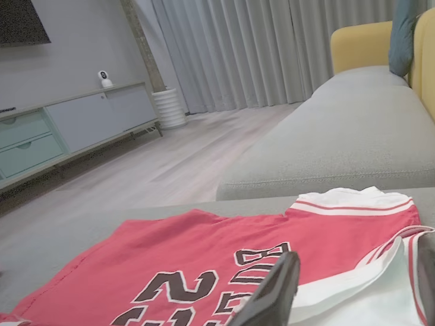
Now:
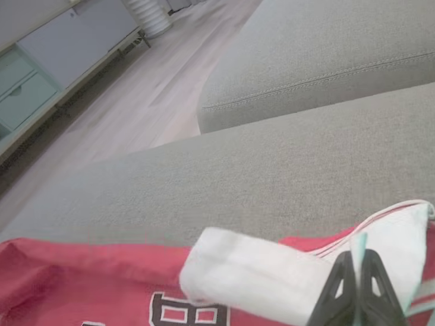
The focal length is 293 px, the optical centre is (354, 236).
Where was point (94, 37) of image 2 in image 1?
[115, 118]
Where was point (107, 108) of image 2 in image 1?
[106, 176]
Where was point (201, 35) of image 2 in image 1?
[212, 136]
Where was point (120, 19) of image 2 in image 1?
[143, 110]
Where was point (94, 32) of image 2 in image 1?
[116, 115]
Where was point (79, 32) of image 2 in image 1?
[103, 112]
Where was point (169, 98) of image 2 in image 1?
[172, 178]
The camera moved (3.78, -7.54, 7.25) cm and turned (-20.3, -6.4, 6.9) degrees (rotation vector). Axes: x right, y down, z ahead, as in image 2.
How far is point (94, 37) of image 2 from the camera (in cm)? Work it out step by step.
Match in image 1: (115, 118)
Lens distortion: too large to triangulate
Estimated depth ≈ 200.1 cm
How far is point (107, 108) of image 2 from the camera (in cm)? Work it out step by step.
Match in image 1: (106, 176)
Lens distortion: too large to triangulate
Estimated depth ≈ 181.7 cm
